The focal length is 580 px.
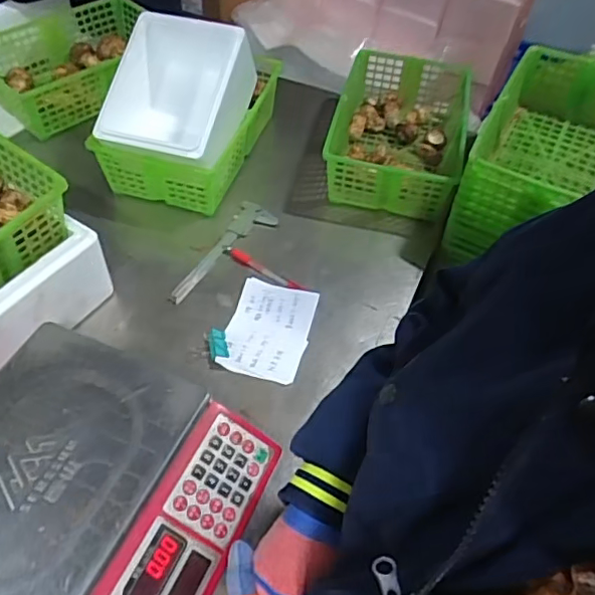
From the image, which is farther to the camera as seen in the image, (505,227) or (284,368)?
(505,227)

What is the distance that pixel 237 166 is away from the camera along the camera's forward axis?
94.2cm

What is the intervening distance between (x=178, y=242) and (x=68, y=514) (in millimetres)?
445

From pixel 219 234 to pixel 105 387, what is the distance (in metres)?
0.350

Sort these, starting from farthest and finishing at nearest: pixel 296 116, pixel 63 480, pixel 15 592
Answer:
pixel 296 116, pixel 63 480, pixel 15 592

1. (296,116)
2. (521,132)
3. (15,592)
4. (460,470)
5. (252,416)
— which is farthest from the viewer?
(296,116)

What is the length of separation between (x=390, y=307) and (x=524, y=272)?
53.2 cm

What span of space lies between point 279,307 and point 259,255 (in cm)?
9.2

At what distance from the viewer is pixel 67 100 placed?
99.9cm

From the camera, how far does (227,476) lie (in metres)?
0.610

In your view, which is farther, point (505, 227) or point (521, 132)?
point (521, 132)

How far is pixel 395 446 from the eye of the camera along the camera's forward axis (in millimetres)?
297

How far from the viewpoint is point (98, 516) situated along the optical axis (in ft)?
1.746

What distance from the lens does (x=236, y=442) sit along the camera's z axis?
0.630 metres

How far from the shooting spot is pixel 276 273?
0.834 meters

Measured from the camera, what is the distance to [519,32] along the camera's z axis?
1.899 metres

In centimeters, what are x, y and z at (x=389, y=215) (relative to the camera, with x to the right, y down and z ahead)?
(14.8, -13.2, 92.6)

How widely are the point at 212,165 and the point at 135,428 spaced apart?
0.424 m

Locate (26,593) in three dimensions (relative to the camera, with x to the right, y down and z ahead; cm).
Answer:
(-22.8, 25.0, 48.5)

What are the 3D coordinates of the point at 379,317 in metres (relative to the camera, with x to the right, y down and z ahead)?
(0.116, 0.028, 0.812)

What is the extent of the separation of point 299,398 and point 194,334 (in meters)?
0.171

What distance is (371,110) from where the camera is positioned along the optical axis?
106.2 cm
